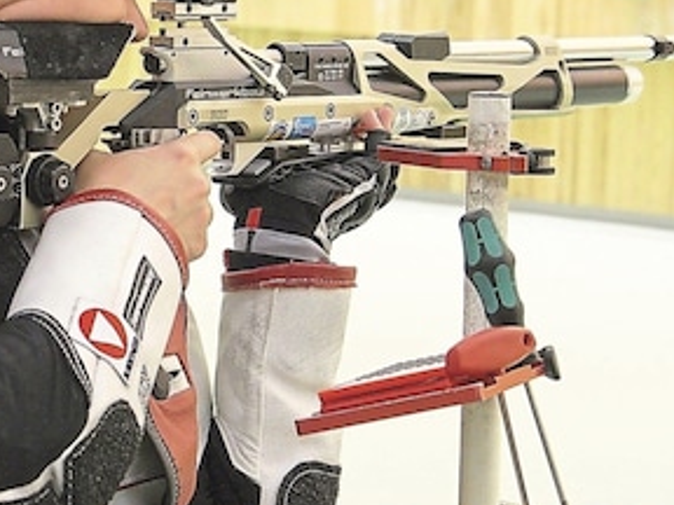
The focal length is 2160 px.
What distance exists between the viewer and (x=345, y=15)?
429 centimetres

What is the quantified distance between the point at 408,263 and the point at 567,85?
1.95 meters

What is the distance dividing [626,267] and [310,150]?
7.72 feet

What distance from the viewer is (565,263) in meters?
3.74

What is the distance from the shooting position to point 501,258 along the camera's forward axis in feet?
3.86

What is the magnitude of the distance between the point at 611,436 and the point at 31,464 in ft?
6.48

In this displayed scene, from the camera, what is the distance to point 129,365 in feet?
3.33

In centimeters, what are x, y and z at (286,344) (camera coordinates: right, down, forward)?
(-3, 5, 127)

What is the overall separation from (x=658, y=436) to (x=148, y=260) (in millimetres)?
1905

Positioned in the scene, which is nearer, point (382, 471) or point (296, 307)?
point (296, 307)

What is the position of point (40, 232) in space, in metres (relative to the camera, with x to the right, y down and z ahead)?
(-0.15, -0.01, 1.11)

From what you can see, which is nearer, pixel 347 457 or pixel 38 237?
pixel 38 237

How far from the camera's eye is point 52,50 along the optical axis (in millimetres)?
1086

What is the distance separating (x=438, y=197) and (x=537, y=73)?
8.34ft

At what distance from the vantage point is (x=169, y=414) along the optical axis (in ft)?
3.76

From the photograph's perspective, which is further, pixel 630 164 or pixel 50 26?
pixel 630 164

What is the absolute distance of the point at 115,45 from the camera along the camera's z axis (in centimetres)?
111

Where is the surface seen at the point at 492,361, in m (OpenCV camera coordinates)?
(0.08, 0.06, 1.12)

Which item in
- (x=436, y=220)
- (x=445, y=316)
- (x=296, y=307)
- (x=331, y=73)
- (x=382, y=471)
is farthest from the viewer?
(x=436, y=220)

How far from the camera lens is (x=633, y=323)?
333 cm

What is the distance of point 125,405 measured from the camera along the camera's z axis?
1.01 m

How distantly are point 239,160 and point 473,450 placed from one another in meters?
0.25

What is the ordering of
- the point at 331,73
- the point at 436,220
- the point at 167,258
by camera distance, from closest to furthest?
the point at 167,258 → the point at 331,73 → the point at 436,220
